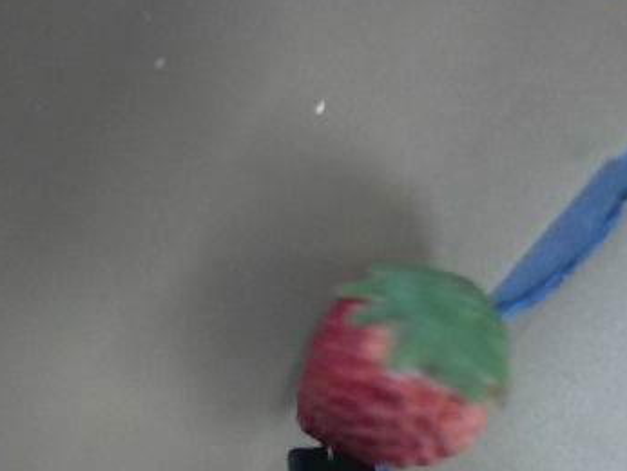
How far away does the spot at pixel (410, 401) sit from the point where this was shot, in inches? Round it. 5 inches
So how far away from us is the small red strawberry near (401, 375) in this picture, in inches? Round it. 5 inches
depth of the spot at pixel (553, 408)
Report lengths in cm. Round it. 17 centimetres
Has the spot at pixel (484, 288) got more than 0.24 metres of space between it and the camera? no
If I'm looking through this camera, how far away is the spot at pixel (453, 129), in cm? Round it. 14 centimetres
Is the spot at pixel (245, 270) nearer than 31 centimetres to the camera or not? yes
